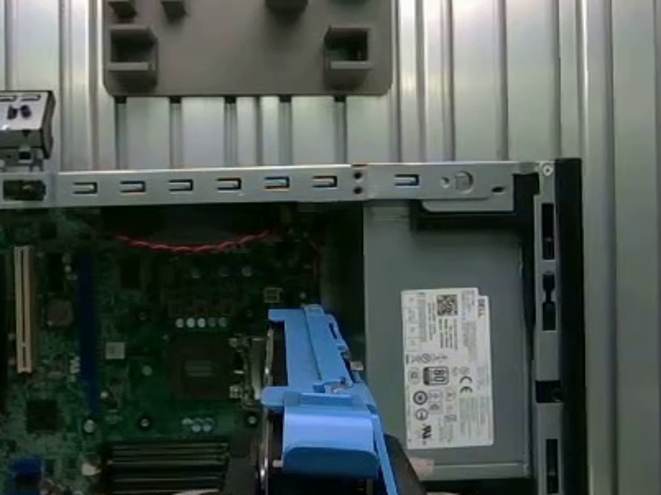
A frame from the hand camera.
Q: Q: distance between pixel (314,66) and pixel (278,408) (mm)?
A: 353 mm
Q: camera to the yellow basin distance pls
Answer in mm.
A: No yellow basin in view, so I can't say.
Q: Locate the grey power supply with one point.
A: (469,254)
